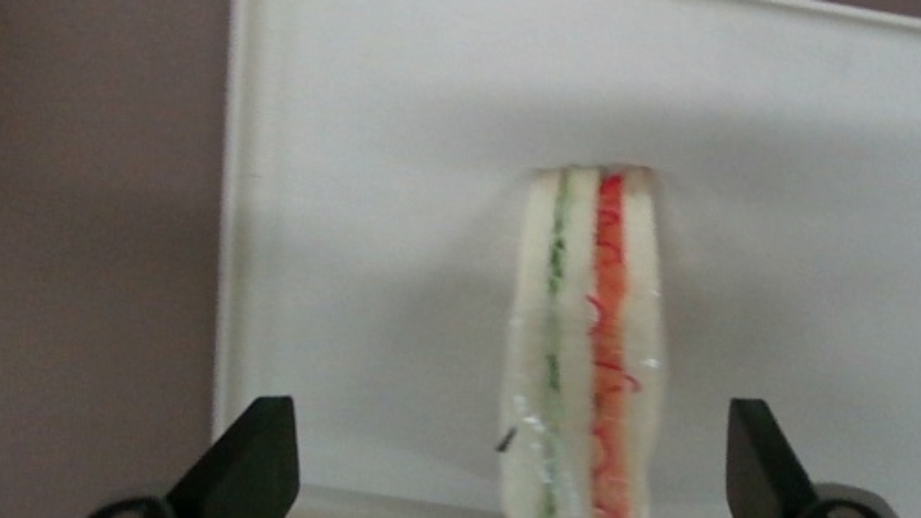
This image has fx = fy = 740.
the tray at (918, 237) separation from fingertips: 20.5 centimeters.
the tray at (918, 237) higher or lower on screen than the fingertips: Higher.
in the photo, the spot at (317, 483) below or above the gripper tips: Below.
